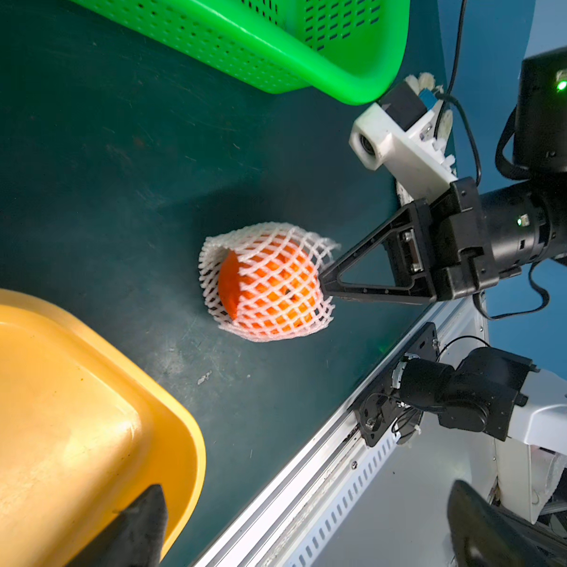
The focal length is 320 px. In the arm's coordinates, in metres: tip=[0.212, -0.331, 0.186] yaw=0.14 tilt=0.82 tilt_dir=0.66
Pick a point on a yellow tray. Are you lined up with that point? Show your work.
Yellow tray: at (18, 430)
Where the gripper would land, going straight down: (140, 361)
Offset right in the image ≈ -0.066 m
Offset up in the image ≈ -0.024 m
Image right, in the arm's axes = (cos(yaw), sin(yaw)) = (cos(0.14), sin(0.14)) = (0.990, 0.140)
Image up, in the arm's axes = (-sin(yaw), cos(yaw)) = (-0.140, 0.990)
Move = offset right × image right + offset up × image up = -0.066 × (0.990, 0.140) + (-0.024) × (-0.140, 0.990) = (-0.062, -0.033) m
Target = tip + move = (0.212, -0.331) + (-0.062, -0.033) = (0.150, -0.364) m
Distance to move = √((-0.062)² + (-0.033)²) = 0.070 m
Lined up (within 0.02 m)? 0.070 ≥ 0.02, so no
